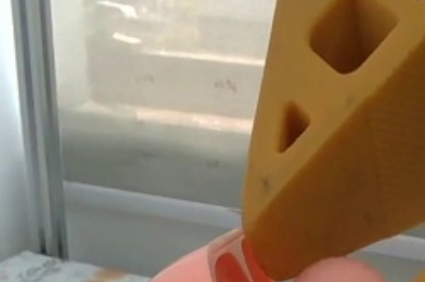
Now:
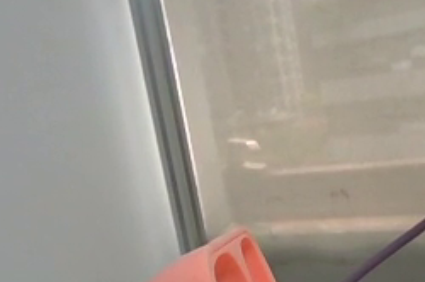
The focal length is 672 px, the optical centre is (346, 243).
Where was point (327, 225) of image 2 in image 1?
[204, 120]
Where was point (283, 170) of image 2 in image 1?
[161, 47]
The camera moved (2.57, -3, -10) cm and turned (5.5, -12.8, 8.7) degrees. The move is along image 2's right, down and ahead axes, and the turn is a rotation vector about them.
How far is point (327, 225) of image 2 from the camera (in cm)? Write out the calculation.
Match in image 1: (204, 120)
Lens distortion: small
Without the rotation = (204, 120) rotated by (-5.5, 12.8, -8.7) degrees = (345, 199)
Shift in y = 199 - 225 = -26 px
Pixels from centre = 199 - 243 = -44 px
Depth = (focal length * move down - pixels from centre * move ahead) / shift = (672 * (-3) - (-44) * (-10)) / (-26) = (-2016 - 440) / (-26) = -2456 / (-26) = 94.5 cm
